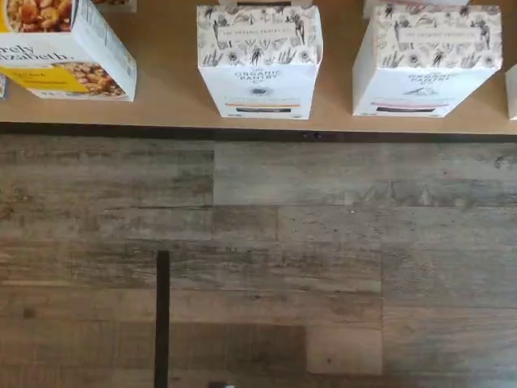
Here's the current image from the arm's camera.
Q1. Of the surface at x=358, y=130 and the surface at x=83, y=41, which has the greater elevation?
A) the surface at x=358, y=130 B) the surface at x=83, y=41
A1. B

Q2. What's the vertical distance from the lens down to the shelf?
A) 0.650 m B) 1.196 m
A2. A

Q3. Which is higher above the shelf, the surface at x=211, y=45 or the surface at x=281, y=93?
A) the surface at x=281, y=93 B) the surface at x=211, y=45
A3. B

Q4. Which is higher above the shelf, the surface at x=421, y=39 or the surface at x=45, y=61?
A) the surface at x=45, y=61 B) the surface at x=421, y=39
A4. B

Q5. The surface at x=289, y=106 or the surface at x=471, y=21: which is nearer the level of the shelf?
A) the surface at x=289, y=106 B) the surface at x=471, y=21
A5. A

